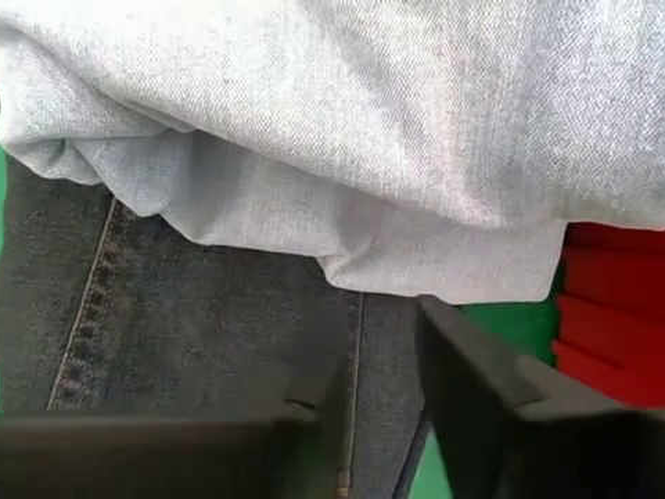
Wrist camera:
The photo places the surface at 86,223 at a depth of 19.7 cm.
The photo places the surface at 229,183 at a depth of 18.4 cm.
The photo places the surface at 495,347 at a depth of 7.6 cm.
The photo places the surface at 269,212 at a depth of 18.3 cm.
The photo places the surface at 604,320 at a depth of 25.7 cm.
